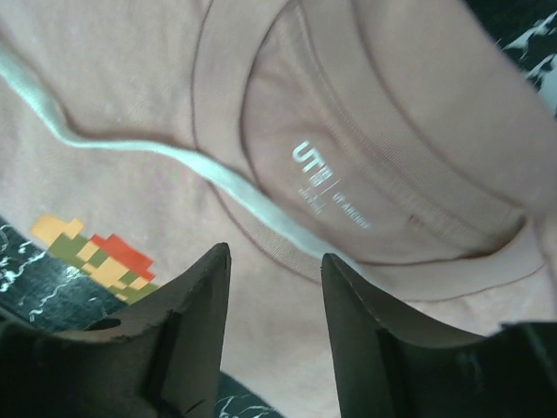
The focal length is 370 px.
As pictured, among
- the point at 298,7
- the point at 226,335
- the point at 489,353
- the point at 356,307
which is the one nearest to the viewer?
the point at 489,353

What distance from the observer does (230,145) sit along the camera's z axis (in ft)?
0.549

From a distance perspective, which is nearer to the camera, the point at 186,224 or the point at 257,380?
the point at 186,224

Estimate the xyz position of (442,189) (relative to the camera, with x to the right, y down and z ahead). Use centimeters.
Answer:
(7.5, -0.9, 16.7)

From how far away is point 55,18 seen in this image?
0.138 m

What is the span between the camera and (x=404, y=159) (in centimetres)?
16.4

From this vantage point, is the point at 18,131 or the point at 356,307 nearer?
the point at 356,307

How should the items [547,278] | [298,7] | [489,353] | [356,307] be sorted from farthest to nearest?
[547,278] > [298,7] > [356,307] > [489,353]

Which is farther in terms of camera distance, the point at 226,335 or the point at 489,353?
the point at 226,335

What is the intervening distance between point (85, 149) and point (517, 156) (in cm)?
19.1

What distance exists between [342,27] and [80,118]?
0.115 metres

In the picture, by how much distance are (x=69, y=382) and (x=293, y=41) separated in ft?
0.432

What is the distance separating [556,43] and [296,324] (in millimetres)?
183

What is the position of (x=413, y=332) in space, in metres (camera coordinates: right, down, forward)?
(0.025, 0.023, 0.068)

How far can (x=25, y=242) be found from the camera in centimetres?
24.0

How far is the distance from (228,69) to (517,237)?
0.143 meters

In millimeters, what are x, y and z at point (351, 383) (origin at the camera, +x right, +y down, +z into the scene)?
(18, 43, 91)

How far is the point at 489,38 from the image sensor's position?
138mm

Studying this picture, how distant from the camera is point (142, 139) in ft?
0.547

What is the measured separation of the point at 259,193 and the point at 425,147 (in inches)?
3.11

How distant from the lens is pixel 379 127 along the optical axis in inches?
6.30

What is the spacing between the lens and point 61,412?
42 millimetres

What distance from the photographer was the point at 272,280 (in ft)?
0.687
